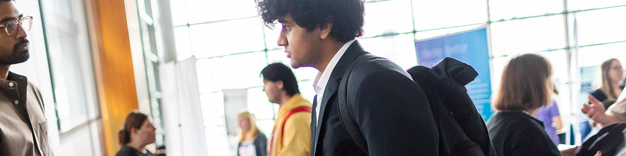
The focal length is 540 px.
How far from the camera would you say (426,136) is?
1039 mm

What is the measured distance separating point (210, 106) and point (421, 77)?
276 inches

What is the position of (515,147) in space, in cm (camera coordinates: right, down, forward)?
(70, 24, 198)

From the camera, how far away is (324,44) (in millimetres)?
1297

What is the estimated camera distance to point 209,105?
7963mm

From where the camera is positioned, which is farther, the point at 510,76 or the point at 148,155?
the point at 148,155

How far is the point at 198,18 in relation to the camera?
781 centimetres

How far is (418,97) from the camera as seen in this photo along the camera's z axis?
3.45 feet

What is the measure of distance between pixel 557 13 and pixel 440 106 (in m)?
7.80

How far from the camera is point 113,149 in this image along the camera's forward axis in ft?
10.5

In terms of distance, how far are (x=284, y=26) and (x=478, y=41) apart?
103 inches

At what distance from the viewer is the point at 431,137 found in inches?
41.3

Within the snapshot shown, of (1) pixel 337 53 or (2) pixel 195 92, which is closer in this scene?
(1) pixel 337 53

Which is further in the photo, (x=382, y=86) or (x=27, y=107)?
(x=27, y=107)

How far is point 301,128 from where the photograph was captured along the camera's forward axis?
2.70 metres

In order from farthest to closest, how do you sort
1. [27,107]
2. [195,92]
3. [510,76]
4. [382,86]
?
[195,92] → [510,76] → [27,107] → [382,86]

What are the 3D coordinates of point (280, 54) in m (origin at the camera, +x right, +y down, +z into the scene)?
(-0.48, -0.34, 7.87)

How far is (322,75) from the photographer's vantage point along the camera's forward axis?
4.23ft

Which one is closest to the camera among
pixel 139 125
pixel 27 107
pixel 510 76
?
pixel 27 107

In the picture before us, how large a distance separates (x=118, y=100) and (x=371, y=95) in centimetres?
276

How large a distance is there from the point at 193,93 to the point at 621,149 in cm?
289

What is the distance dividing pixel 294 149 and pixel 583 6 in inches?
270

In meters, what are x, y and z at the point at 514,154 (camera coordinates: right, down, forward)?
(0.69, 0.27, 1.98)
